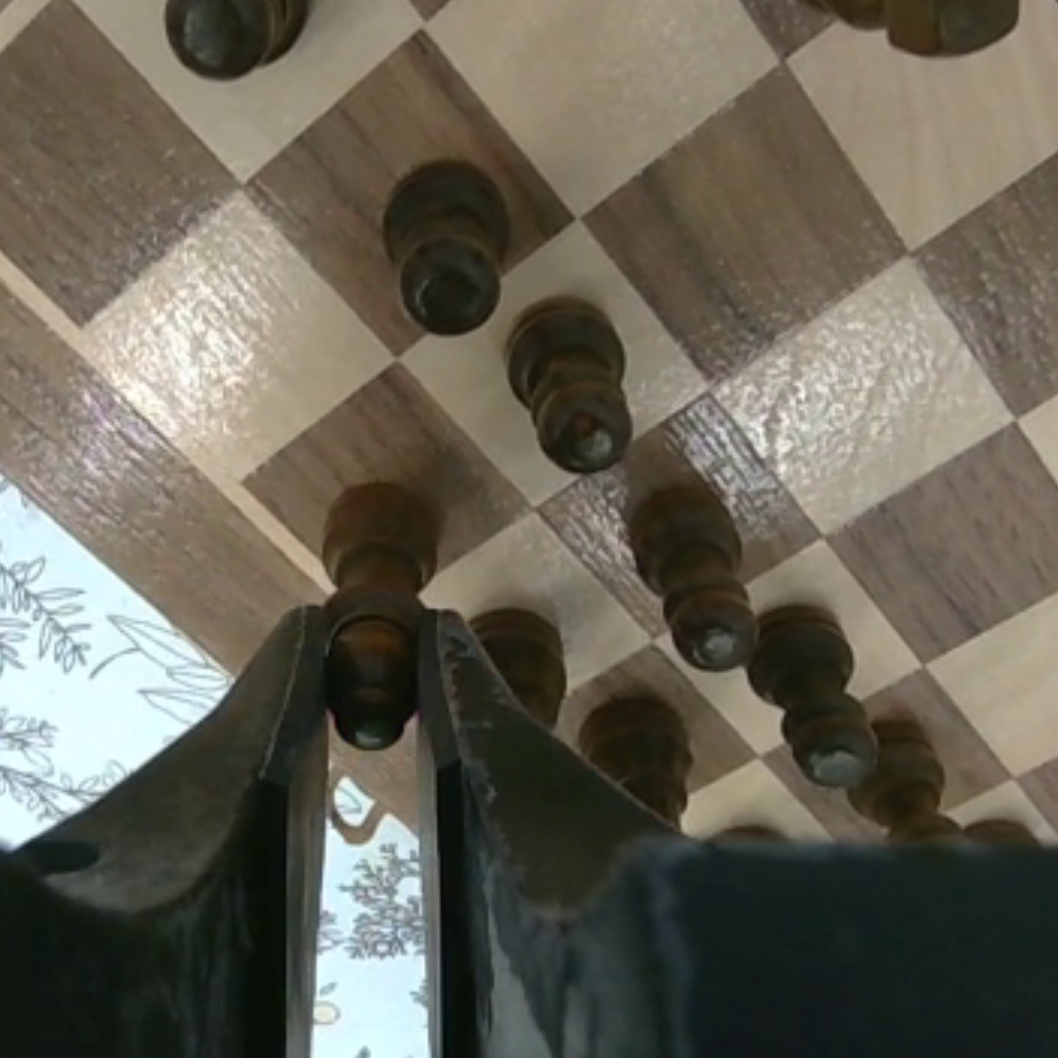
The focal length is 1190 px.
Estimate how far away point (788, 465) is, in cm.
16.6
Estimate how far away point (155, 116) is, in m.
0.145
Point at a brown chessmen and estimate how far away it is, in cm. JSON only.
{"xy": [685, 544], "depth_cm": 16.2}
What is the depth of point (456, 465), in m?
0.168
